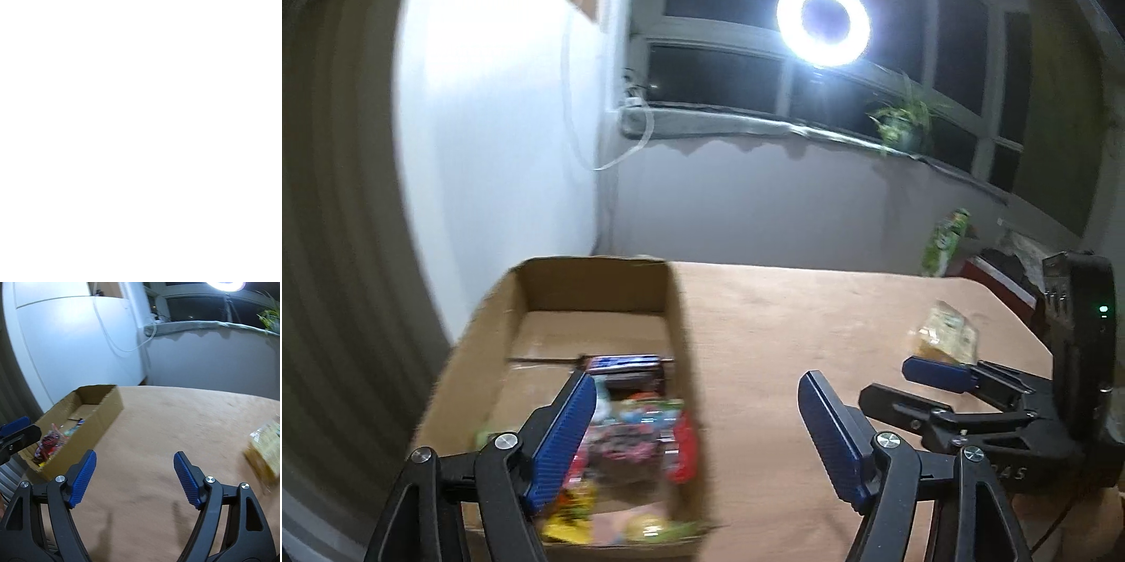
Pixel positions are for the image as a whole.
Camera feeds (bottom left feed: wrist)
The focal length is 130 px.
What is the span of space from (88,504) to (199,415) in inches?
10.25

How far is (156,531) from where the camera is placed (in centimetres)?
11.6

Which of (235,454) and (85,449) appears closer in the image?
(235,454)

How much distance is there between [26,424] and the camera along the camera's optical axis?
14.9 centimetres

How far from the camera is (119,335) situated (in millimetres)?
522

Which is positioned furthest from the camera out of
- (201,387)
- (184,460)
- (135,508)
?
(201,387)

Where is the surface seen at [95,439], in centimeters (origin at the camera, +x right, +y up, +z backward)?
(-8.6, -3.5, -24.7)

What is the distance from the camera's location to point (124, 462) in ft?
0.684

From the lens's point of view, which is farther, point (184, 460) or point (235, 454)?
point (235, 454)

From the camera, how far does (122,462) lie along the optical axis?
0.684ft

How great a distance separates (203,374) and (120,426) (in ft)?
2.004

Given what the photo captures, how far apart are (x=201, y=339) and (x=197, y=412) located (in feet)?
1.725

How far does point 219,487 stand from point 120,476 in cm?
15.3

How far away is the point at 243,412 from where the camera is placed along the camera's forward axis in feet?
0.754

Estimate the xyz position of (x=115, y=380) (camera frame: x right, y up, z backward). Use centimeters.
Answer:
(-10.8, 18.0, -55.7)

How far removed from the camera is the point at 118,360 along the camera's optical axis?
553 mm

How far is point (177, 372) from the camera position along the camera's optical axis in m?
0.721
